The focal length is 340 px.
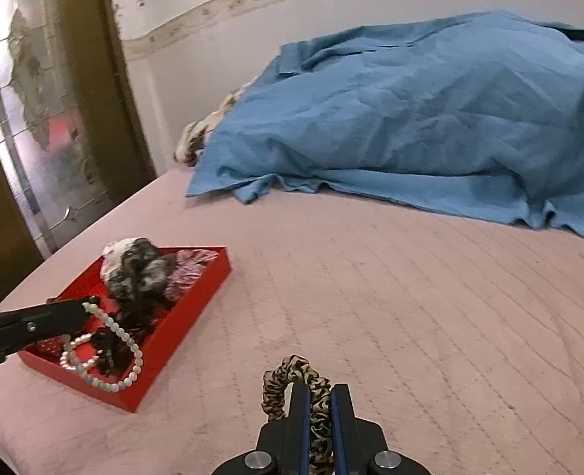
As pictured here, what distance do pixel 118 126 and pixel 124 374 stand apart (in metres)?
1.193

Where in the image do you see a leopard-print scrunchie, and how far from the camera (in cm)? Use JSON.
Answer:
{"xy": [290, 374], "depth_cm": 12.4}

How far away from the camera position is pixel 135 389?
25.9cm

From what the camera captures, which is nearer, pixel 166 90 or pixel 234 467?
pixel 234 467

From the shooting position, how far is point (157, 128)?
51.41 inches

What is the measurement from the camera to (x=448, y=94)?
488mm

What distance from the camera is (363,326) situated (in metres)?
0.314

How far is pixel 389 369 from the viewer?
26.3 centimetres

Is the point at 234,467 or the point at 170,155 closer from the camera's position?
the point at 234,467

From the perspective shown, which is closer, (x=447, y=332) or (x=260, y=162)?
(x=447, y=332)

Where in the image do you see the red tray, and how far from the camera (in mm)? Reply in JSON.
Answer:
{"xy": [206, 289], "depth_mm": 386}

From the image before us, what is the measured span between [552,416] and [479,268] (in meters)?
0.212

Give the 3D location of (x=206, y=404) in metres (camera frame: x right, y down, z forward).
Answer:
(-0.076, 0.139, 0.256)

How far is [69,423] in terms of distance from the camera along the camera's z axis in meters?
0.245

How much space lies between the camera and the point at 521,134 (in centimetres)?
43.6

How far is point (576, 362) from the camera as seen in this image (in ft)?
0.695

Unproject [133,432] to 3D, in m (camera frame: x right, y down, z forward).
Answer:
(-0.143, 0.161, 0.233)

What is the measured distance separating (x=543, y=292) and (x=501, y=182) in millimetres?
255

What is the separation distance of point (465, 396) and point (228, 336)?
23.5 cm
